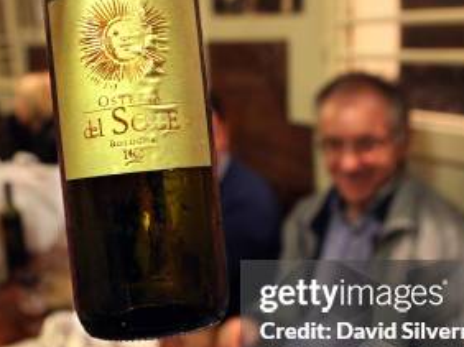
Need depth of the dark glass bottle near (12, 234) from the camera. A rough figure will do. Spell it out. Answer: two hundred centimetres
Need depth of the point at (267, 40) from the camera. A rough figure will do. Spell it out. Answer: two hundred nineteen centimetres
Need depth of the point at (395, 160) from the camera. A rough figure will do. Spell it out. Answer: one hundred sixty-four centimetres
